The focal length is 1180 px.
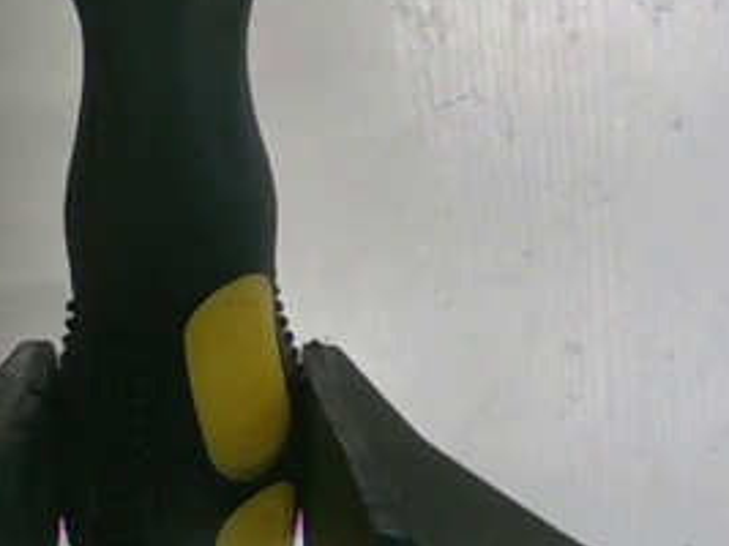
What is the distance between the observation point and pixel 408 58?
362 mm

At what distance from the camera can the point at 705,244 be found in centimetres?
38.6

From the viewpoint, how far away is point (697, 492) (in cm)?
41.5

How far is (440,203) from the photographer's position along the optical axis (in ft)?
1.240

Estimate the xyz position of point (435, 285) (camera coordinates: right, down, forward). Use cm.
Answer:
(2.2, 0.3, 38.7)

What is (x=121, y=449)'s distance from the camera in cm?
12.6

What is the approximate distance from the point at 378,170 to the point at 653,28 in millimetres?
92

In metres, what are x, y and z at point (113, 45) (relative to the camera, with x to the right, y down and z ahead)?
(-0.024, -0.022, 0.108)

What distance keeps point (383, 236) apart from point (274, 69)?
2.52 inches

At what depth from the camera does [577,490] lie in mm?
413

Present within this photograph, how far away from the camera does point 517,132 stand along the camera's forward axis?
0.371m

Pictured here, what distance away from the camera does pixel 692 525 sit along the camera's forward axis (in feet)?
1.375

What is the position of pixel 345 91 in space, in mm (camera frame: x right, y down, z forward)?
(-7, -57, 365)

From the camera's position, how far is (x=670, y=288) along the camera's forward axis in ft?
1.280
